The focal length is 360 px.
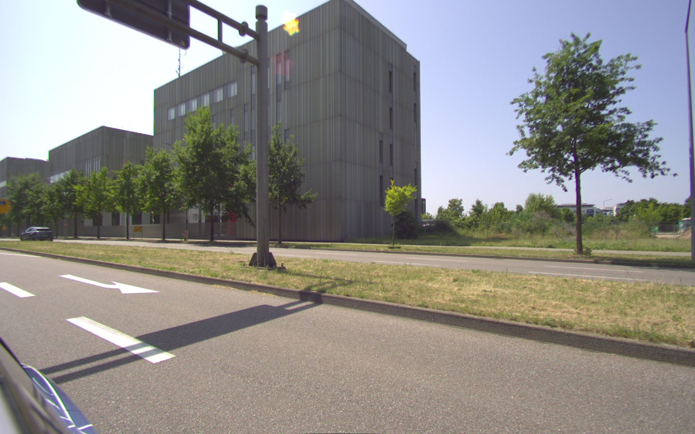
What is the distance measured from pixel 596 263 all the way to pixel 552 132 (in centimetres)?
612

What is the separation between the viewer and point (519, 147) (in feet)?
65.2

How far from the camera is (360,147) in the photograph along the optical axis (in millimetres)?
37727

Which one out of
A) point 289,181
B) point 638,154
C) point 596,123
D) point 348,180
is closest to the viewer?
point 638,154

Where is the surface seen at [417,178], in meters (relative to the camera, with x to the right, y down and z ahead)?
(9.93, -4.77, 47.88)

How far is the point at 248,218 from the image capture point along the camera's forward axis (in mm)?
37311

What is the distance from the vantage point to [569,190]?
18540 mm

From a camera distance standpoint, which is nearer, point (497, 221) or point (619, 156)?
point (619, 156)

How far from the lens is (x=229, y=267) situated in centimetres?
988

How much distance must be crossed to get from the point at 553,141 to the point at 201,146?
2723 cm

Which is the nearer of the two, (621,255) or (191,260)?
(191,260)

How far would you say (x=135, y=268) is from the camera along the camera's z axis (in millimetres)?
11113

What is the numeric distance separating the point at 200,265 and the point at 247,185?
999 inches

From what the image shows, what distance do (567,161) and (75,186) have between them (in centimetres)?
6842

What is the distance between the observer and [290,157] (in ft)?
103

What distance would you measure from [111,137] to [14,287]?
7755 cm

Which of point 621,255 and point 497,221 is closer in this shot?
point 621,255

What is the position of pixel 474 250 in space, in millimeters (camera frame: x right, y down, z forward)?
(7921, 2022, 21654)

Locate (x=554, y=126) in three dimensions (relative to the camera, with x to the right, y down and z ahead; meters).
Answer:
(9.10, -3.71, 15.48)

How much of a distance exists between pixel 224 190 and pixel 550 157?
1074 inches

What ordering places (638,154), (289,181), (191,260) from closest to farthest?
(191,260) → (638,154) → (289,181)

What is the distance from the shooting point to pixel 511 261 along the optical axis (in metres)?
15.9

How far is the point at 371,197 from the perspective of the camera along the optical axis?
39.2 meters
